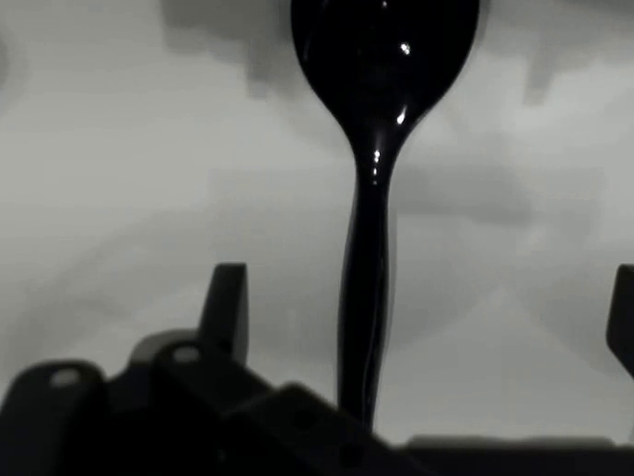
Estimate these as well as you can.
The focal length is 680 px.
Q: please estimate depth for the black spoon at column 374, row 148
[A] 22.4 cm
[B] 11.7 cm
A: A
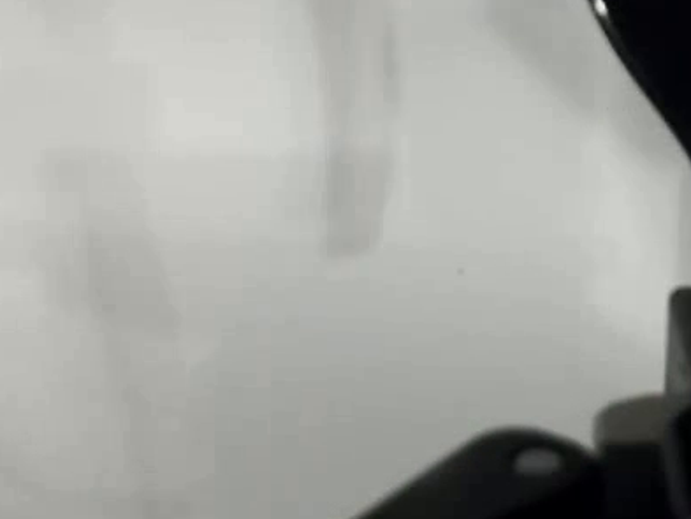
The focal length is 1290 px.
Q: please estimate depth for point column 95, row 363
[A] 39.4 cm
[B] 24.9 cm
A: A
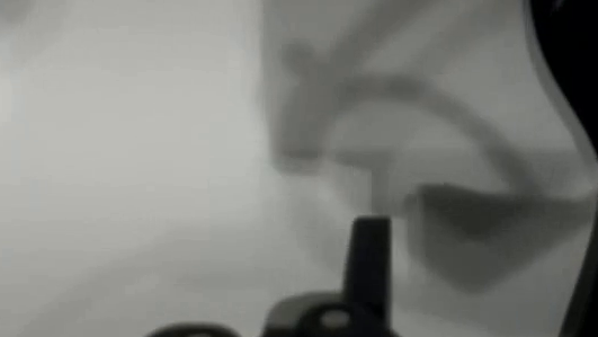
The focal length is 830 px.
Q: please estimate depth for point column 26, row 85
[A] 4.5 cm
[B] 9.2 cm
[C] 18.7 cm
A: C
